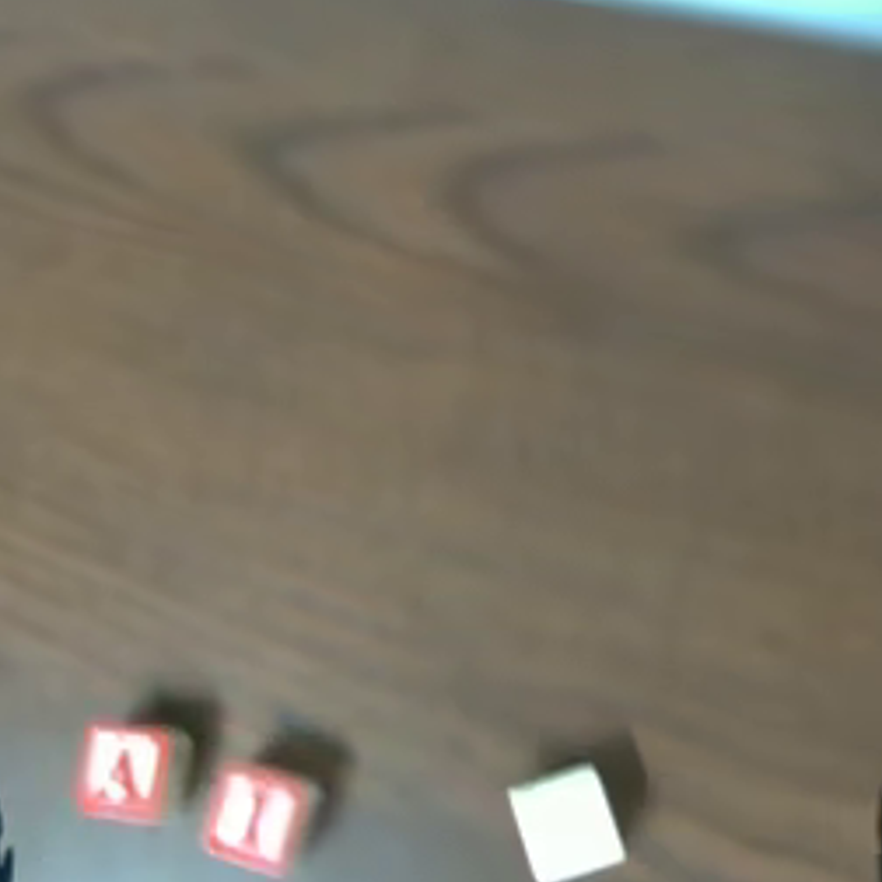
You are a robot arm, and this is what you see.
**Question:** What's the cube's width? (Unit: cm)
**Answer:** 3.6

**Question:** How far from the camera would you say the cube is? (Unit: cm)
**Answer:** 40.2

